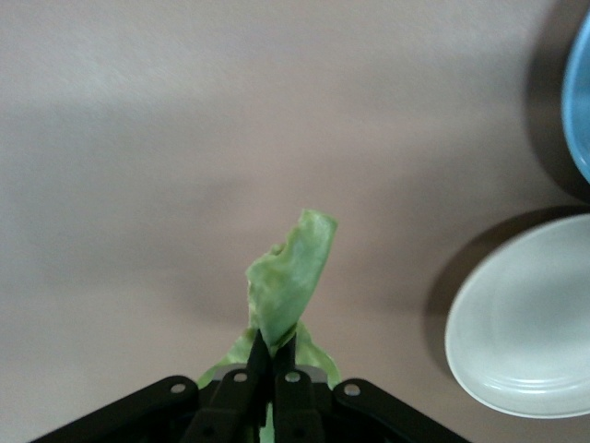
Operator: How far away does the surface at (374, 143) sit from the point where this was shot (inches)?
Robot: 10.0
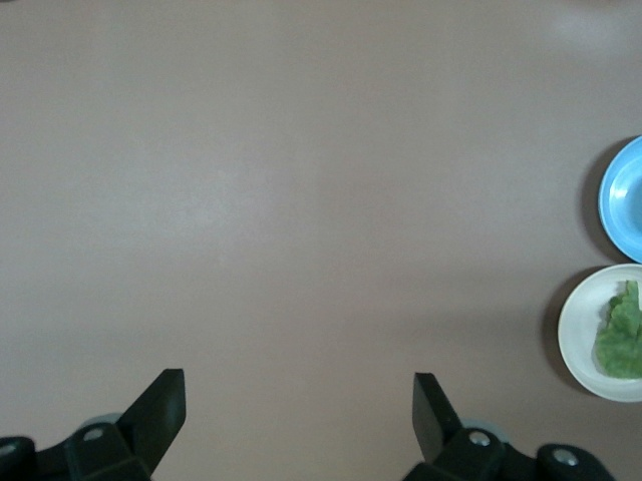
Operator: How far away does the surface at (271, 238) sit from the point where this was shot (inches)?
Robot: 23.0
